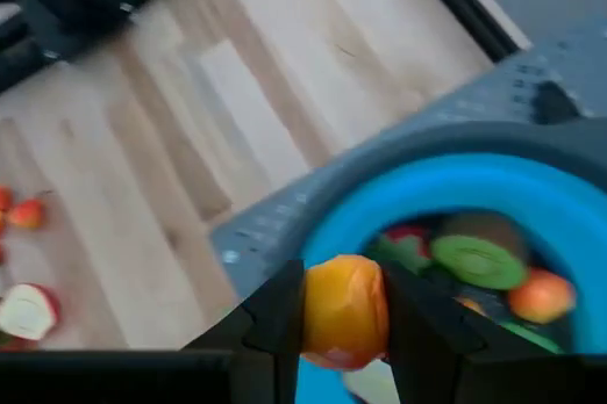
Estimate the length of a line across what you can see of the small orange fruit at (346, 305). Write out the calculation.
True size: about 2.7 cm
Endpoints: (343, 368), (349, 256)
Size in the image = sqrt((349 - 343)^2 + (368 - 256)^2) = 112 px
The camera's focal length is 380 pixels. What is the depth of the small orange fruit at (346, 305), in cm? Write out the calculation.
Depth = focal length * true size / size in the image = 380 * 2.7 / 112 = 9.2 cm
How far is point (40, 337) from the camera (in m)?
0.392
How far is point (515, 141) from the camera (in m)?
0.175
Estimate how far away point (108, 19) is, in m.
0.459
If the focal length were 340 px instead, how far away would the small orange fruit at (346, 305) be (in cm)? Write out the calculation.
Depth = focal length * true size / size in the image = 340 * 2.7 / 112 = 8.2 cm
